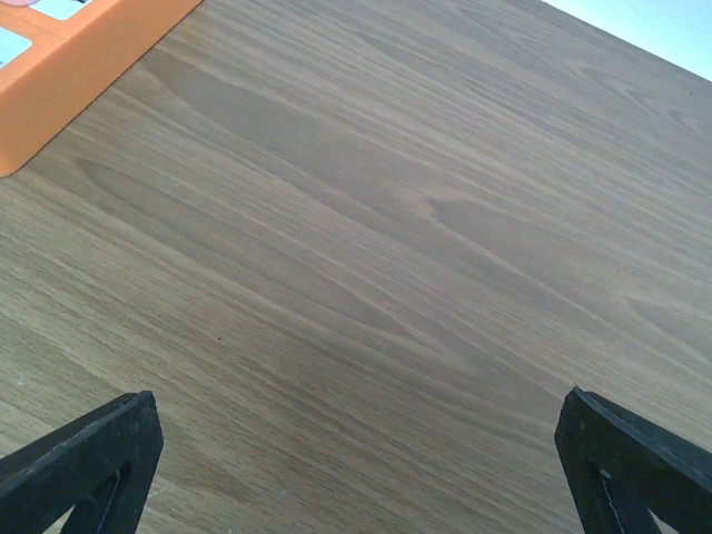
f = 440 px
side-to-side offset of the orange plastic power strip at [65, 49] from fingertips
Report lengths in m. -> 0.120 meters left
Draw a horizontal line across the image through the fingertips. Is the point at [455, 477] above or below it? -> below
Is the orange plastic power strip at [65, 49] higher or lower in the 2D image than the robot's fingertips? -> higher
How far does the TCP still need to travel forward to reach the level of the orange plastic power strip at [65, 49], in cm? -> ~12.7 centimeters
